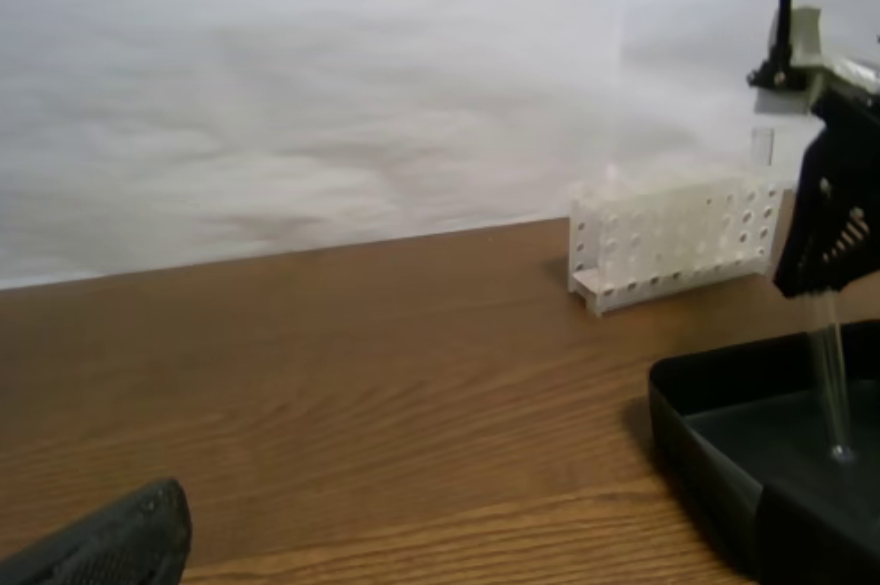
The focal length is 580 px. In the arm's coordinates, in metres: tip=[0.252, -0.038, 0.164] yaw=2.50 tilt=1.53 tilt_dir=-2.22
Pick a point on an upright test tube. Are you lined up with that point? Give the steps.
Upright test tube: at (830, 382)
Where the gripper would land if it went straight down: below the image
Offset right in the image ≈ 0.205 m
Offset up in the image ≈ 0.235 m
Image right, in the arm's axes = (cos(yaw), sin(yaw)) = (cos(2.50), sin(2.50)) = (-0.801, 0.598)
Image up, in the arm's axes = (-sin(yaw), cos(yaw)) = (-0.598, -0.801)
Move = offset right × image right + offset up × image up = 0.205 × (-0.801, 0.598) + 0.235 × (-0.598, -0.801) = (-0.305, -0.066) m
New position = tip + move = (0.252, -0.038) + (-0.305, -0.066) = (-0.053, -0.104) m
Distance to move = √((-0.305)² + (-0.066)²) = 0.312 m
Lined up (within 0.02 m)? 0.312 ≥ 0.02, so no
